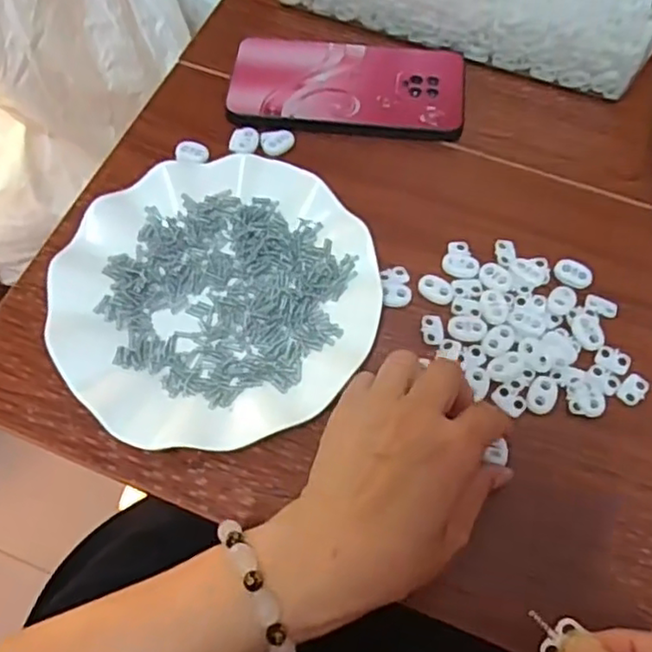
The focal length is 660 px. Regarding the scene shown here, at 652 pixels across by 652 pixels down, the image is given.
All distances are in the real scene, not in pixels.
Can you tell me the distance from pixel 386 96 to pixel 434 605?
0.326 meters

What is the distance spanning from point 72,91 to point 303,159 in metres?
0.371

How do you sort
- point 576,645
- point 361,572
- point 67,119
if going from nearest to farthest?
point 576,645, point 361,572, point 67,119

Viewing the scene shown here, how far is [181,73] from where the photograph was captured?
47.8 centimetres

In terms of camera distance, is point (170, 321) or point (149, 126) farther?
point (149, 126)

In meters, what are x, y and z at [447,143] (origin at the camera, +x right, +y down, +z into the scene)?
(0.084, -0.126, 0.455)

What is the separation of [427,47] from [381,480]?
1.131 feet

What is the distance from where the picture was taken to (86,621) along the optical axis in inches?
10.72

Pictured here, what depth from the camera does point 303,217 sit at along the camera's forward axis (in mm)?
408

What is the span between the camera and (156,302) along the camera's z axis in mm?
392

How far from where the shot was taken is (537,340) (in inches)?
14.97

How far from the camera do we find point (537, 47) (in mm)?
456

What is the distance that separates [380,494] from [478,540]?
92 millimetres

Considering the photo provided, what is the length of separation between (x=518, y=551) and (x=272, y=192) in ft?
0.825

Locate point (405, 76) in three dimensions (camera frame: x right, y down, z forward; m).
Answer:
(0.056, -0.176, 0.465)

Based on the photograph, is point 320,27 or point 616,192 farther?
point 320,27

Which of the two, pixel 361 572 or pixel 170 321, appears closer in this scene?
pixel 361 572

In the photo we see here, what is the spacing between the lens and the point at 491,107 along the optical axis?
1.564 ft

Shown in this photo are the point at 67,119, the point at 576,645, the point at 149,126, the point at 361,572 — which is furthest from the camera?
the point at 67,119

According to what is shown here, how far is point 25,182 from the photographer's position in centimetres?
72.9

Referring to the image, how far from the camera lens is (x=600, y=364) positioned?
0.378 meters

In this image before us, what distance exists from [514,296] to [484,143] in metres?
0.126

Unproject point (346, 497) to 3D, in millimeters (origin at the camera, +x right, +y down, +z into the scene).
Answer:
(9, 73, 281)
